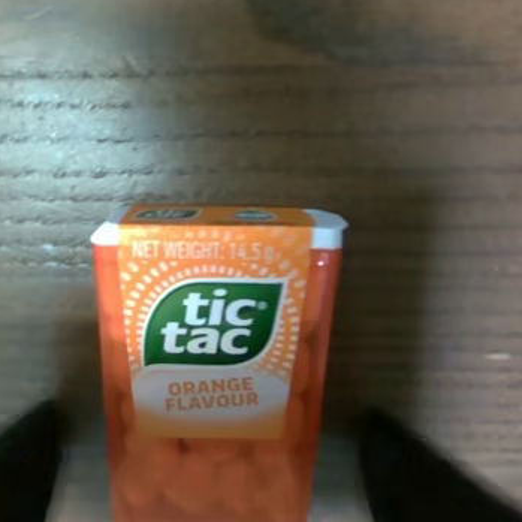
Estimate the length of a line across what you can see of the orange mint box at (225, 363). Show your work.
True size: about 3.6 cm
Opposite edges: (102, 363), (325, 363)
Size in the image = 325 - 102 = 223 px
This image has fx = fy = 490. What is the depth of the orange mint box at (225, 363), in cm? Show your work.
Distance from the camera = focal length * true size / size in the image = 490 * 3.6 / 223 = 7.9 cm
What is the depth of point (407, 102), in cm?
7.8
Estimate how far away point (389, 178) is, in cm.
8.2
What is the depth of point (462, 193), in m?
0.082
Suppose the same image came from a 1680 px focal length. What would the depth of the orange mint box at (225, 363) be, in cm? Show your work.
Distance from the camera = focal length * true size / size in the image = 1680 * 3.6 / 223 = 27.1 cm
